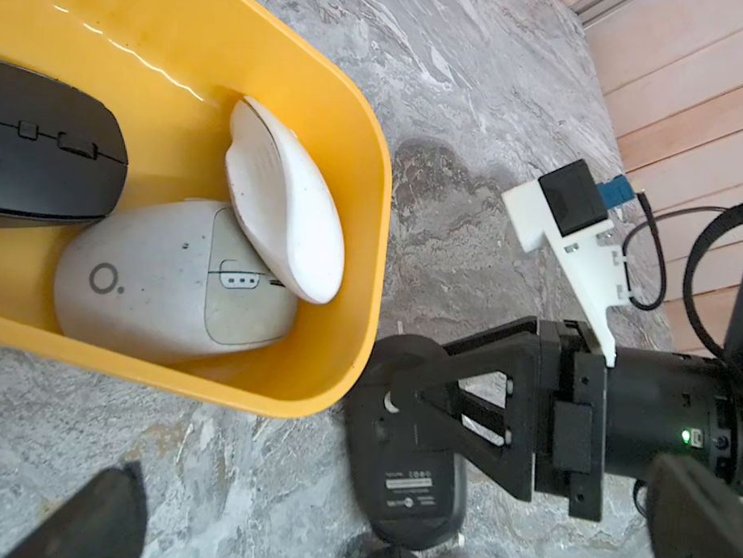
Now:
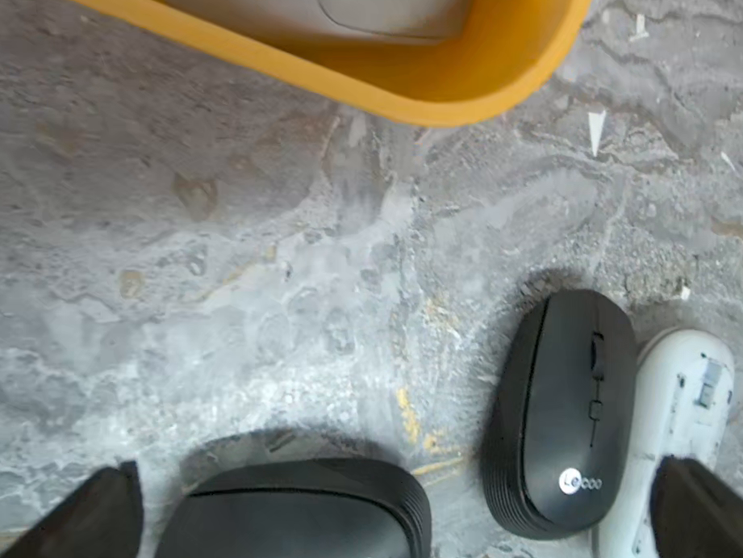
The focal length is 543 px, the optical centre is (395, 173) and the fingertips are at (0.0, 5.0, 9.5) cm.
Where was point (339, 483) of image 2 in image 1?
out of view
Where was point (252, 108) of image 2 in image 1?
[120, 425]
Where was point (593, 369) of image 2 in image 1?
out of view
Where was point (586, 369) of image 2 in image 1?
out of view
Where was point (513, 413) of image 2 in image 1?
out of view
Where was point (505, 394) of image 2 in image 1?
out of view
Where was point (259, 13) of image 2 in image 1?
[153, 344]
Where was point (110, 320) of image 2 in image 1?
out of view
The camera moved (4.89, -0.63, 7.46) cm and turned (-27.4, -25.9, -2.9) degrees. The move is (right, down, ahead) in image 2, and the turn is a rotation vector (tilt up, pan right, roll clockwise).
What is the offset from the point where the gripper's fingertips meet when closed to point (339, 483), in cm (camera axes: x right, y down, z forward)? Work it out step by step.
In image 1: out of view, so can't triangulate
Depth by eye: about 18.7 cm
Right of the camera: about -1.9 cm
Down from the camera: about 10.0 cm
From the fingertips = (right, down, depth) - fingertips = (-1.9, 10.0, 18.7) - (0.0, 5.0, 9.5) = (-1.9, 5.0, 9.2) cm
Between the fingers? no
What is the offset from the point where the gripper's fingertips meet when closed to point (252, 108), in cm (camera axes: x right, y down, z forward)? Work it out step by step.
In image 1: (120, 425)
Lens distortion: small
Without the rotation = (120, 425) rotated by (27.4, 25.9, 2.9) degrees = (396, 129)
Shift in x = 396 - 252 = 144 px
Pixels from centre = 396 - 395 = 1 px
Depth = (focal length * move right - pixels from centre * move ahead) / shift = (543 * 4.89 - 1 * 7.46) / 144 = (2655.27 - 7.46) / 144 = 2647.81 / 144 = 18.4 cm
Right of the camera: about -4.8 cm
Down from the camera: about -2.0 cm
From the fingertips = (right, down, depth) - fingertips = (-4.8, -2.0, 18.4) - (0.0, 5.0, 9.5) = (-4.8, -7.0, 8.9) cm
Between the fingers? no
